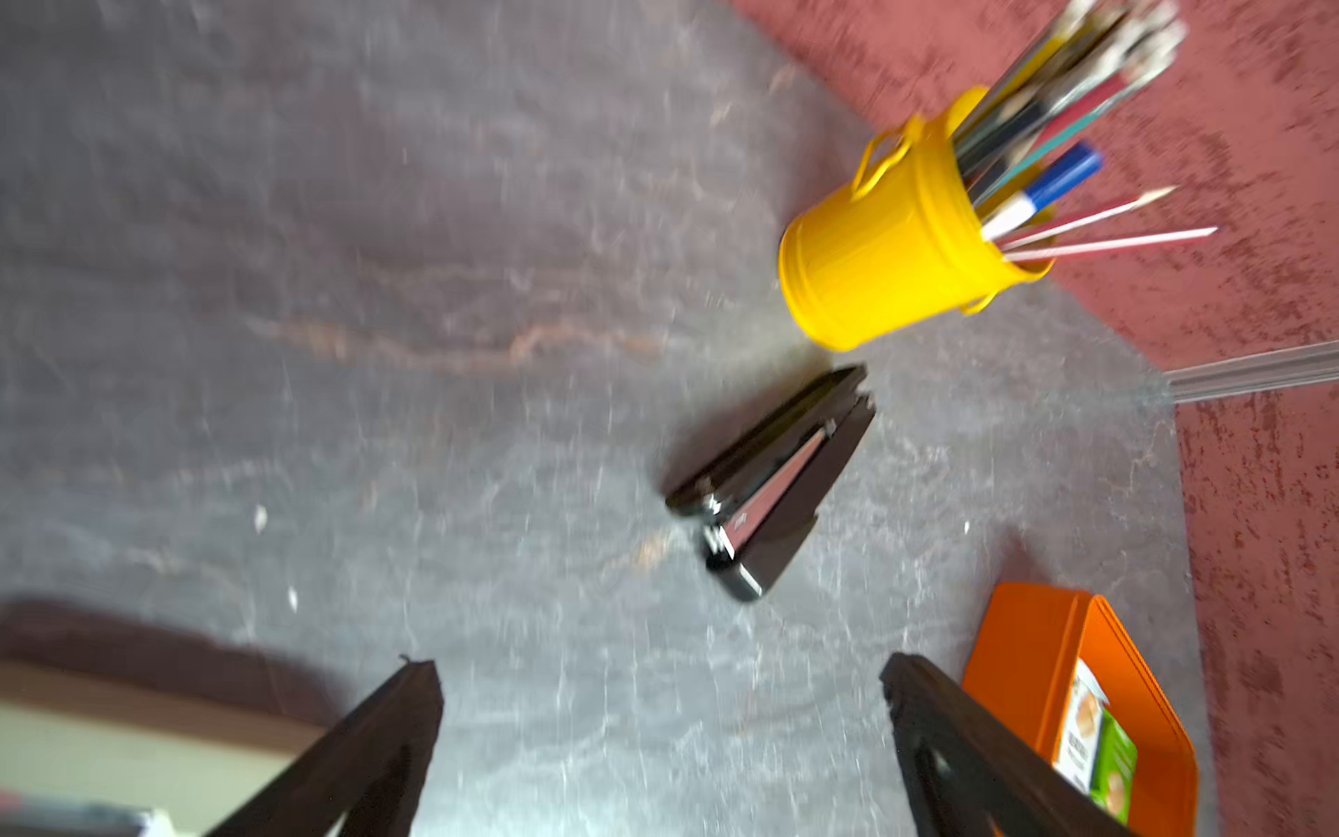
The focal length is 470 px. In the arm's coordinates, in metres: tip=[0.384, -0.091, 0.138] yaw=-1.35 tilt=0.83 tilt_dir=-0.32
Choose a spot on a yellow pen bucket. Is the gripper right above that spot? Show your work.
Yellow pen bucket: at (886, 259)
Going straight down, the gripper lands at: (522, 601)
Offset right in the image ~ 0.163 m
Offset up in the image ~ 0.157 m
Image right, in the arm's axes = (cos(yaw), sin(yaw)) = (cos(-1.35), sin(-1.35)) = (0.219, -0.976)
Image up, in the arm's axes = (-sin(yaw), cos(yaw)) = (0.976, 0.219)
Move = offset right * image right + offset up * image up = 0.163 * (0.219, -0.976) + 0.157 * (0.976, 0.219) = (0.189, -0.125) m
Goal = tip + move = (0.384, -0.091) + (0.189, -0.125) = (0.573, -0.216) m
Length of the move = sqrt(0.189**2 + (-0.125)**2) = 0.227 m
Lined up (within 0.02 m)? 0.227 >= 0.02, so no
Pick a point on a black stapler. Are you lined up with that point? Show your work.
Black stapler: at (755, 495)
Going straight down, the gripper lands at: (522, 601)
Offset right in the image ~ 0.110 m
Offset up in the image ~ 0.043 m
Image right, in the arm's axes = (cos(yaw), sin(yaw)) = (cos(-1.35), sin(-1.35)) = (0.219, -0.976)
Image up, in the arm's axes = (-sin(yaw), cos(yaw)) = (0.976, 0.219)
Move = offset right * image right + offset up * image up = 0.110 * (0.219, -0.976) + 0.043 * (0.976, 0.219) = (0.066, -0.098) m
Goal = tip + move = (0.384, -0.091) + (0.066, -0.098) = (0.450, -0.189) m
Length of the move = sqrt(0.066**2 + (-0.098)**2) = 0.118 m
Lined up (within 0.02 m)? 0.118 >= 0.02, so no
